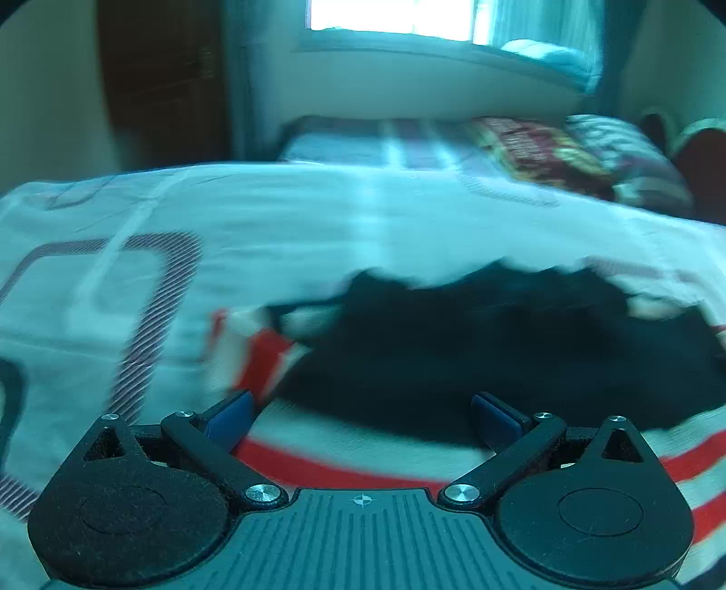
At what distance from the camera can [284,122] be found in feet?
4.782

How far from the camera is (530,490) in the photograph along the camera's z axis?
0.058 meters

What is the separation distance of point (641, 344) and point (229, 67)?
1749 millimetres

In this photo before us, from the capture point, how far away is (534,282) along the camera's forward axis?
0.690ft

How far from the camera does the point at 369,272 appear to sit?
8.47 inches

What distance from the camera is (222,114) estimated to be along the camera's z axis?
4.552ft

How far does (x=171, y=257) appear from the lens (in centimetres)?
21.8

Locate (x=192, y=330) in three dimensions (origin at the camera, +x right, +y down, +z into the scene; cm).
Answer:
(-10.1, 0.8, 17.8)

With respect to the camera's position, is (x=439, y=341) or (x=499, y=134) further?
(x=499, y=134)

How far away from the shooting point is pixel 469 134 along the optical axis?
136.2 cm

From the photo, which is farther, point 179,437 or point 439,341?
point 439,341

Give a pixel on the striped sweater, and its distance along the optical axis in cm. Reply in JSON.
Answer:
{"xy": [453, 362], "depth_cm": 16.1}

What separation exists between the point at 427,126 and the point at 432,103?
158 millimetres

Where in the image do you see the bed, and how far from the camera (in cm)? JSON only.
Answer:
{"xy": [317, 218], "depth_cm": 25.6}

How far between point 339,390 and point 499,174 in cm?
117.7

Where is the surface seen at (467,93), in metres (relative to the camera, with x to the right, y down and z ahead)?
(0.509, -1.120, 1.377)

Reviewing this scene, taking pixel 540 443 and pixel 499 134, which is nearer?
pixel 540 443

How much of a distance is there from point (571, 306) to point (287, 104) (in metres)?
1.668

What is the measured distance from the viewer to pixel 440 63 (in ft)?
4.201
